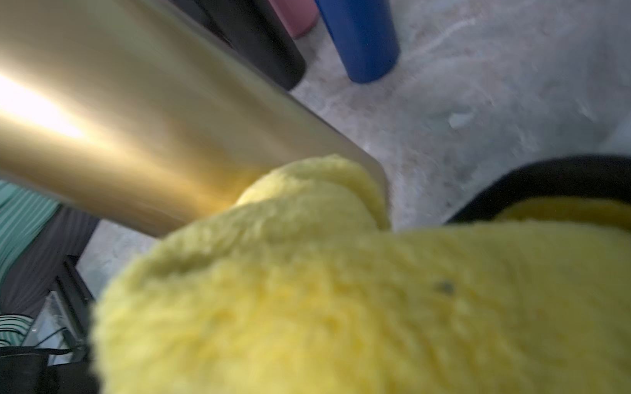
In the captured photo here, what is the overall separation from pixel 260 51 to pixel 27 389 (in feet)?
1.397

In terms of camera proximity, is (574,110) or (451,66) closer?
(574,110)

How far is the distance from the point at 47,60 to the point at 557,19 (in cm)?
35.7

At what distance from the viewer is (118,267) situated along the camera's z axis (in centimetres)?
42.1

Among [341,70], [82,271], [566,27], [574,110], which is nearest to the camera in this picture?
[574,110]

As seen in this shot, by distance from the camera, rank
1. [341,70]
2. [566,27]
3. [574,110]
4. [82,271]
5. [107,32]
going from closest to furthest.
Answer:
[107,32], [574,110], [566,27], [341,70], [82,271]

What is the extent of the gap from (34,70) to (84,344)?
50.1cm

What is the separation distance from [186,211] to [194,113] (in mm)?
28

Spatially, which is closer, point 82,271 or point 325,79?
point 325,79

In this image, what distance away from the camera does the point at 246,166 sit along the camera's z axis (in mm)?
83

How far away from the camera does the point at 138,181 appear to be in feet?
0.240

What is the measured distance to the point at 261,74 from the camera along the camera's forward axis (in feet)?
0.312

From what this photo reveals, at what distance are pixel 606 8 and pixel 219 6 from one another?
34.9 centimetres

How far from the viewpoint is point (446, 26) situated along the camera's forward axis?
0.295 m

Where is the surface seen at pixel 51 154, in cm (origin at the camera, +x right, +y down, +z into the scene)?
(-7.0, -1.0, 6.6)

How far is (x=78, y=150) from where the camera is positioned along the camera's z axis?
0.220 ft

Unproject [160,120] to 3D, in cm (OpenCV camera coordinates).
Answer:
(-4.4, -2.0, 7.2)

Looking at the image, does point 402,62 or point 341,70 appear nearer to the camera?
point 402,62

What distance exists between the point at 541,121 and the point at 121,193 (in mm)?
291

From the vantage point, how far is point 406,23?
12.59 inches

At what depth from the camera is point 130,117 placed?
0.228 feet

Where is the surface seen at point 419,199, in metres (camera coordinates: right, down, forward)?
(0.096, 0.003, 0.245)

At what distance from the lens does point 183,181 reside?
0.076 meters
